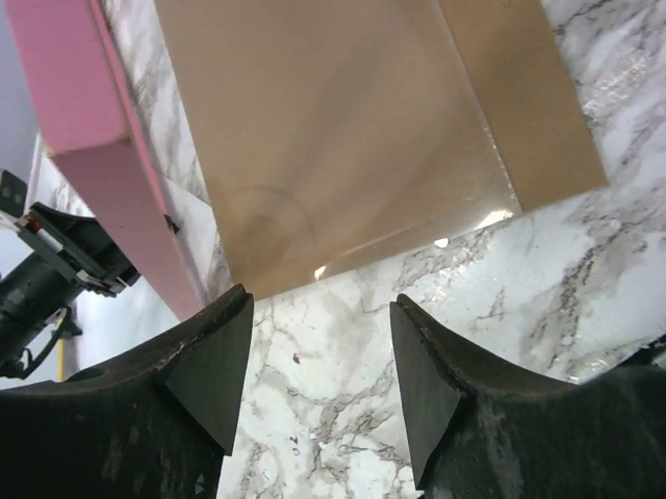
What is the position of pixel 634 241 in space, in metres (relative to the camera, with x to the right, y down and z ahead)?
(0.146, -0.005, 0.198)

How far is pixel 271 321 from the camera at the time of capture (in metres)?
0.367

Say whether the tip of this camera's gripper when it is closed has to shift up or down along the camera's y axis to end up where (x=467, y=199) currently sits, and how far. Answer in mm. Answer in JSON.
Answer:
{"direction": "up", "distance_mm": 51}

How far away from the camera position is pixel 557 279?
0.221m

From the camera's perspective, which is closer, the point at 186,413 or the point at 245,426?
the point at 186,413

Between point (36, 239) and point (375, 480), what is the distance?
35.8 cm

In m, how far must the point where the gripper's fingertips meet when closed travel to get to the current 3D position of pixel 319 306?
0.181

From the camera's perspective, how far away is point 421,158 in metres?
0.258

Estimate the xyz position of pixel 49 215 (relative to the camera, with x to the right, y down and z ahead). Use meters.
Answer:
(-0.267, -0.034, 0.375)

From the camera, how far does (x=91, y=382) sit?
73mm

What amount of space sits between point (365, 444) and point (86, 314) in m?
0.516

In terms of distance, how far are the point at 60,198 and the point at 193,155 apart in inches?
14.41

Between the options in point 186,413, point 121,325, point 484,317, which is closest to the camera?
point 186,413

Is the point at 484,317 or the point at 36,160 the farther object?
the point at 36,160

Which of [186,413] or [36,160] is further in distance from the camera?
[36,160]

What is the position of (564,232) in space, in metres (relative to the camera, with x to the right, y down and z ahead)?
(0.122, -0.011, 0.216)

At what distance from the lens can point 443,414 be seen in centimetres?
8.3

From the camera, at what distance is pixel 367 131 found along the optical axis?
28.0 cm

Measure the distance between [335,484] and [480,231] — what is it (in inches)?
9.77

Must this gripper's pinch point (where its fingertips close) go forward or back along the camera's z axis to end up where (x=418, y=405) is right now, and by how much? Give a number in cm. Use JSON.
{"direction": "back", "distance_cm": 4.5}

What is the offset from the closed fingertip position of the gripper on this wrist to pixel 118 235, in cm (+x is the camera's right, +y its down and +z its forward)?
(-7.7, -2.6, 0.5)

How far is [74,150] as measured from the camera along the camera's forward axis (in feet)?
0.323

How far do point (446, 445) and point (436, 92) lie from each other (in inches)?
8.61

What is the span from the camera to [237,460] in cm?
42.6

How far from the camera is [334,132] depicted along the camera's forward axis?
0.976 feet

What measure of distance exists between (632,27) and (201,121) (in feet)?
1.106

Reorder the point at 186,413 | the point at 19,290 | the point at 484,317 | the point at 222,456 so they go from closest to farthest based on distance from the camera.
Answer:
1. the point at 186,413
2. the point at 222,456
3. the point at 484,317
4. the point at 19,290
